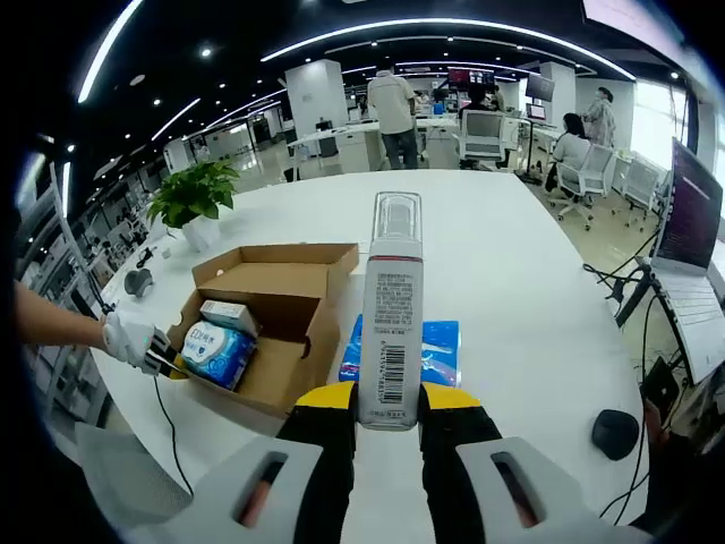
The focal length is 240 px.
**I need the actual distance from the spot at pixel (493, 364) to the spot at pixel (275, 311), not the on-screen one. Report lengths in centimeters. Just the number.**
32.3

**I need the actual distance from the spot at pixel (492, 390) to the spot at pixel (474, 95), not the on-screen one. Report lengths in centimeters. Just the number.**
279.3

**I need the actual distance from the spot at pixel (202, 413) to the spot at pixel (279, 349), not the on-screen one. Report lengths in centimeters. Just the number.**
18.5

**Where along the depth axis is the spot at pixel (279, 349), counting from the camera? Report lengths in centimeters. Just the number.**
34.6

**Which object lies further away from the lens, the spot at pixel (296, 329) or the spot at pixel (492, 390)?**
spot at pixel (296, 329)

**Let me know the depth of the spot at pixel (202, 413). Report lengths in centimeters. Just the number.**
25.7

